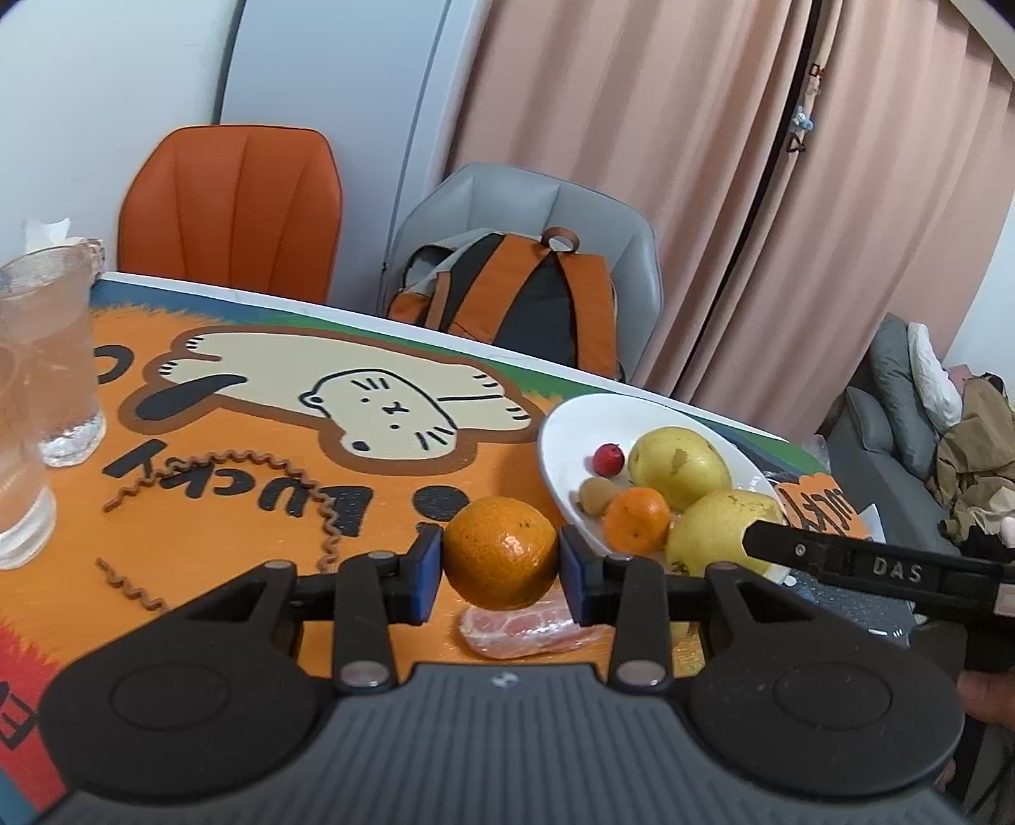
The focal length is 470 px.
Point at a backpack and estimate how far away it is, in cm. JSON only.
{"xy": [519, 293], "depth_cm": 69.8}
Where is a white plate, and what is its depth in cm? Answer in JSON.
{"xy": [587, 422], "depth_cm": 35.8}
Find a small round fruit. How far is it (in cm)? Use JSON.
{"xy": [608, 459], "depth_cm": 34.0}
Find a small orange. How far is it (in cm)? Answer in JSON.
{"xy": [635, 520], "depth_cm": 24.8}
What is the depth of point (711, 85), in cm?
108.1
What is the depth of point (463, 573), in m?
0.13
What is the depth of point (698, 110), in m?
1.14
